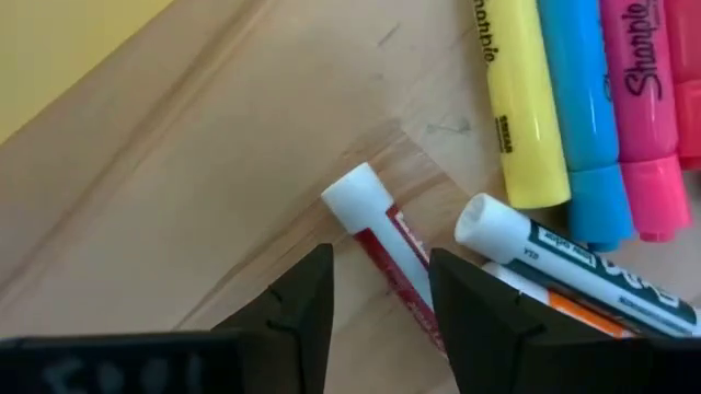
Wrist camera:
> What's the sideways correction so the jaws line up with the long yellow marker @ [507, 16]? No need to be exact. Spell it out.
Right: three centimetres.
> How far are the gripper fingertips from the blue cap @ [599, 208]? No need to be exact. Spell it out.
Seven centimetres.
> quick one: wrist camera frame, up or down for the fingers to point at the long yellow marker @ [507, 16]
Up.
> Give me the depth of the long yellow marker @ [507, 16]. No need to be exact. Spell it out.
Ten centimetres.
